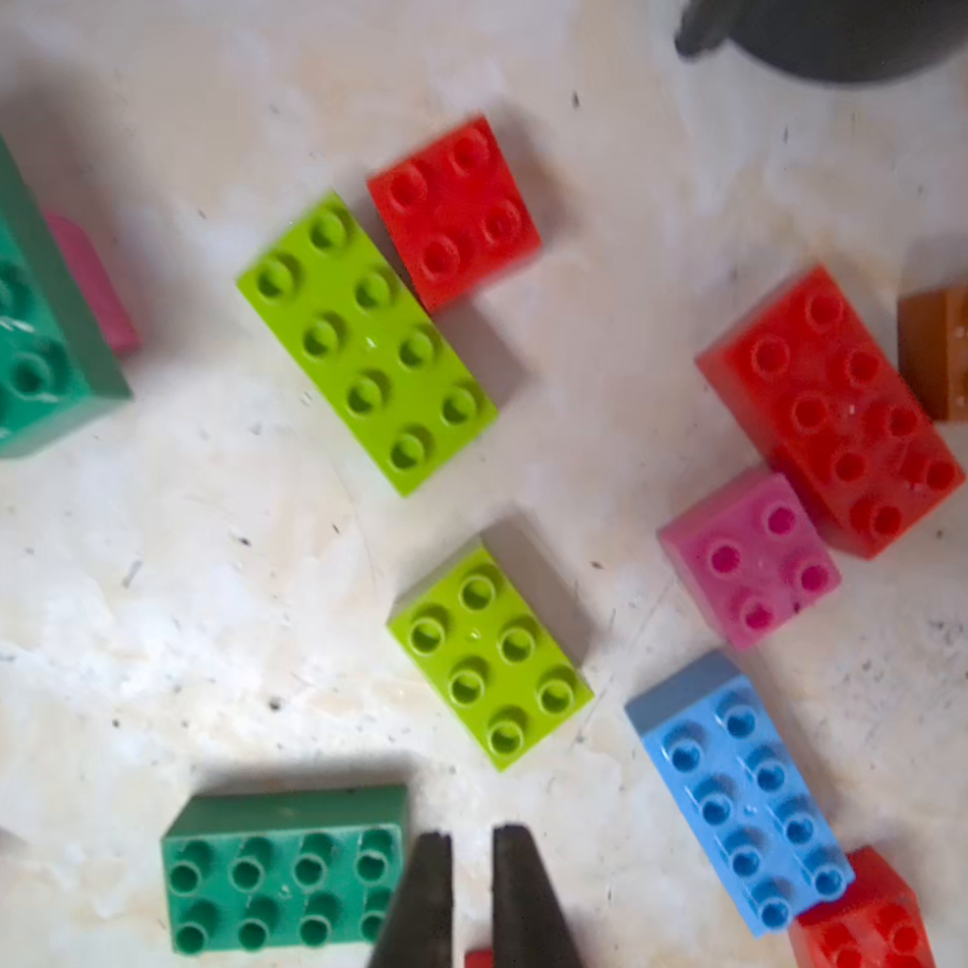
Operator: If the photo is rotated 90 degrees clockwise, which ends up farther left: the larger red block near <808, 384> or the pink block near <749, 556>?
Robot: the pink block
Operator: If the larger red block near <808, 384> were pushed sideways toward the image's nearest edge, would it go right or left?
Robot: right
